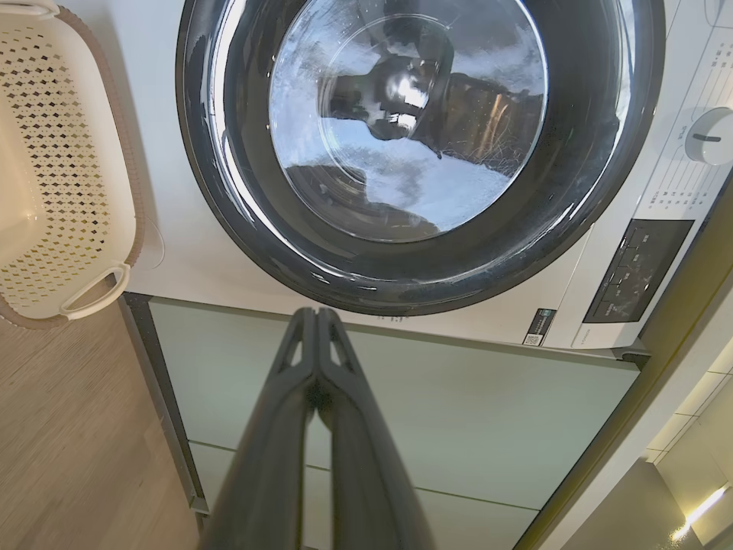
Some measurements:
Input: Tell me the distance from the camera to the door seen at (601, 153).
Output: 16.2 in
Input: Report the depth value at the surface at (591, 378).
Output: 24.2 in
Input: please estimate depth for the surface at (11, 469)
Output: 18.5 in
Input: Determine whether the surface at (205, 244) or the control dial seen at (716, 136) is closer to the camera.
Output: The control dial seen at (716, 136)
